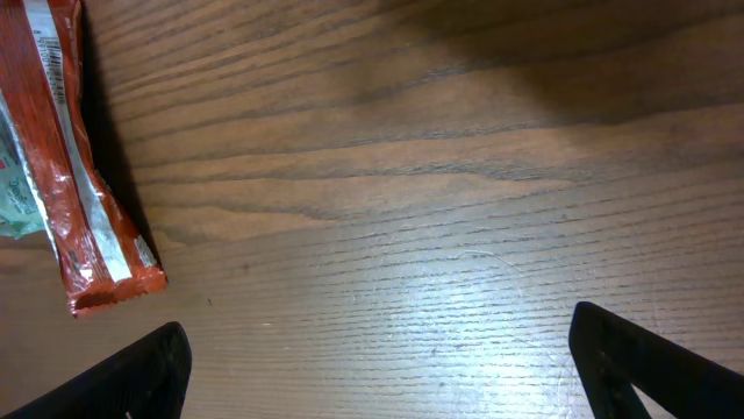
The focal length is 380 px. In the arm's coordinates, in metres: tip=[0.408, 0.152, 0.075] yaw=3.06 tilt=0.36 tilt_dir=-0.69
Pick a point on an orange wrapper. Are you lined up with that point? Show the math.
Orange wrapper: pixel (112, 271)
Where the gripper would land: (424, 245)
Offset right in the picture ~ -0.166 m
Offset up in the picture ~ -0.025 m
Picture right, in the arm's axes = (cos(yaw), sin(yaw)) = (cos(3.06), sin(3.06)) = (-0.997, 0.082)
Picture up, in the arm's axes = (-sin(yaw), cos(yaw)) = (-0.082, -0.997)
Move = offset right * picture right + offset up * picture up = -0.166 * (-0.997, 0.082) + (-0.025) * (-0.082, -0.997) = (0.168, 0.011) m
Target = tip + move = (0.408, 0.152) + (0.168, 0.011) = (0.576, 0.163) m
Distance to move = sqrt(0.168**2 + 0.011**2) = 0.168 m
Lined up (within 0.02 m)? 0.168 >= 0.02, so no
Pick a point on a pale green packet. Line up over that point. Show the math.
Pale green packet: pixel (21, 221)
Where the gripper would land: (424, 245)
Offset right in the picture ~ -0.216 m
Offset up in the picture ~ 0.001 m
Picture right, in the arm's axes = (cos(yaw), sin(yaw)) = (cos(3.06), sin(3.06)) = (-0.997, 0.082)
Picture up, in the arm's axes = (-sin(yaw), cos(yaw)) = (-0.082, -0.997)
Move = offset right * picture right + offset up * picture up = -0.216 * (-0.997, 0.082) + 0.001 * (-0.082, -0.997) = (0.215, -0.019) m
Target = tip + move = (0.408, 0.152) + (0.215, -0.019) = (0.623, 0.133) m
Distance to move = sqrt(0.215**2 + (-0.019)**2) = 0.216 m
Lined up already (within 0.02 m)? 0.216 >= 0.02, so no
